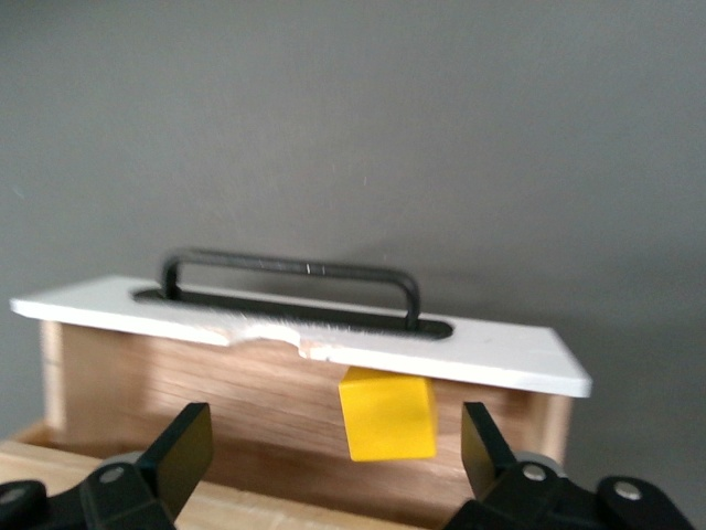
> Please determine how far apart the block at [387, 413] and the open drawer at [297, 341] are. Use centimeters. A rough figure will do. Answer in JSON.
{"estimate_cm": 7}
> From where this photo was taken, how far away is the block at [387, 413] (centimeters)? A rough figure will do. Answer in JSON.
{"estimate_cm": 25}
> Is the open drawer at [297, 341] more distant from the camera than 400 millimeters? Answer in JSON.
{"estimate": false}
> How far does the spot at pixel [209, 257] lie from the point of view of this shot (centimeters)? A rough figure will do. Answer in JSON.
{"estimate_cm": 27}
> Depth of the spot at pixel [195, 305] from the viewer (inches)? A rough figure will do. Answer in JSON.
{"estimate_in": 11}
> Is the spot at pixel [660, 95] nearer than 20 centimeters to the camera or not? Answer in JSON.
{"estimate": false}
